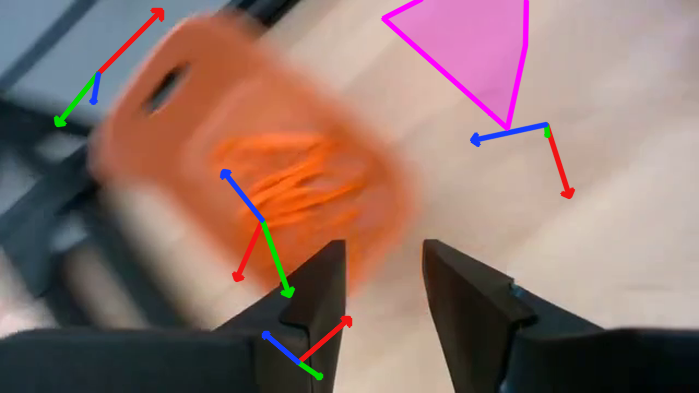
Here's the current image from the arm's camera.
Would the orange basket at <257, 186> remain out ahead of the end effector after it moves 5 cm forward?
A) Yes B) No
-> A) Yes
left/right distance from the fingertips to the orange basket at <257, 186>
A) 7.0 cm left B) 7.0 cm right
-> A) 7.0 cm left
